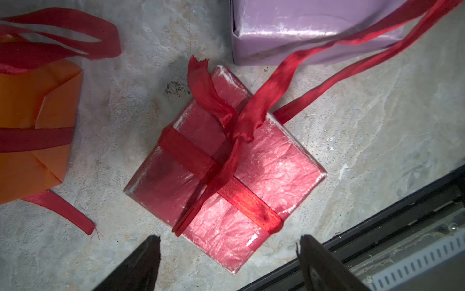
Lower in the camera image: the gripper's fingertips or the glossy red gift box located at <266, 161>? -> The gripper's fingertips
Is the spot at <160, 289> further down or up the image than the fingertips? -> Down
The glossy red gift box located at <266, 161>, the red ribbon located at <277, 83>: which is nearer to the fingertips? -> The glossy red gift box
